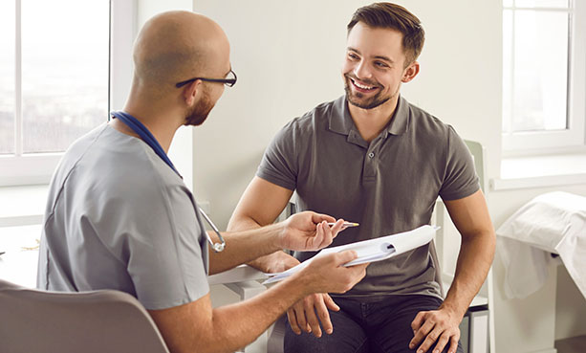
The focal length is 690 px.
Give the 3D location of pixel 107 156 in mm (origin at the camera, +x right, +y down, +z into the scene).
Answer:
(-289, -31, 1082)

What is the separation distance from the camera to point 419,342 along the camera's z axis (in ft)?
5.11

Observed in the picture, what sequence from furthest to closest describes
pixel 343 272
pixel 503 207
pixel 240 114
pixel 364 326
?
1. pixel 503 207
2. pixel 240 114
3. pixel 364 326
4. pixel 343 272

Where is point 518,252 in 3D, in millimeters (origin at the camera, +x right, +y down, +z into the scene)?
(870, 291, 2680)

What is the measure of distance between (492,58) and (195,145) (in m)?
1.22

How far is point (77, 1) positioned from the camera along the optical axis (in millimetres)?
2340

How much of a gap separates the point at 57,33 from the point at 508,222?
1.78 metres

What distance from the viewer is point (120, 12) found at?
7.68 ft

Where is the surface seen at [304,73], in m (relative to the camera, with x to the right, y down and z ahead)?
(0.04, -0.34, 2.27)

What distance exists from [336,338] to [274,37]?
3.36 ft

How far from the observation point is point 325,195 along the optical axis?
1.76 m

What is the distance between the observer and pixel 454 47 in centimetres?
254

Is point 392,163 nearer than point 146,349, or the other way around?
point 146,349

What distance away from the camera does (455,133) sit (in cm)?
181

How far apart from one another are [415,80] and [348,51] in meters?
0.72

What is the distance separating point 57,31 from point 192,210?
147 centimetres

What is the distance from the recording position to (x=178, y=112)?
119 centimetres

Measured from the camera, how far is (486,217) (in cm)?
180

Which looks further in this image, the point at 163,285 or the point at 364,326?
the point at 364,326

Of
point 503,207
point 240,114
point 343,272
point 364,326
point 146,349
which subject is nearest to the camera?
point 146,349

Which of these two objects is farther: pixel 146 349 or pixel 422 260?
pixel 422 260

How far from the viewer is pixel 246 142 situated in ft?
7.23

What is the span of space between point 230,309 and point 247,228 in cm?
56
